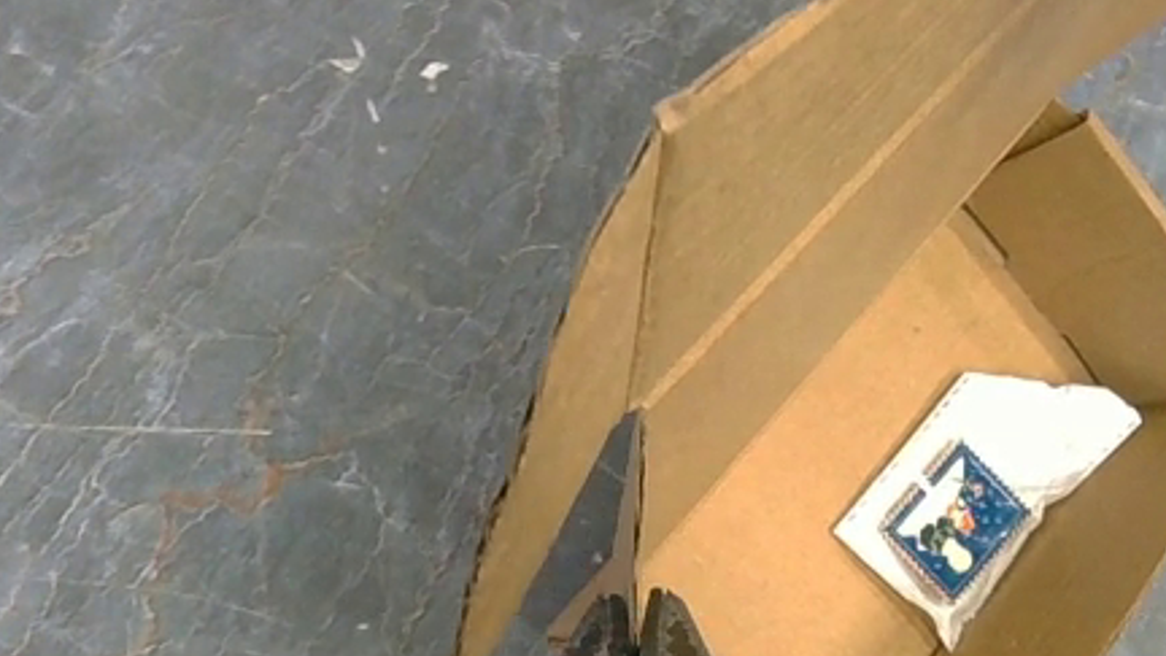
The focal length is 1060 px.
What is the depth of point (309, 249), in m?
0.29
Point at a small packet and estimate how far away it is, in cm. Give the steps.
Position in the image: (1002, 446)
Edge pixels: (919, 428), (1036, 525)
Span in the image = sqrt((1036 - 919)^2 + (525 - 428)^2) = 152 px
Physical span: about 4.3 cm
Depth = focal length * physical span / span in the image = 1060 * 4.3 / 152 = 30.0 cm
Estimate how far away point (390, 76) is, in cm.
31.4
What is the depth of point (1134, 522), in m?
0.28
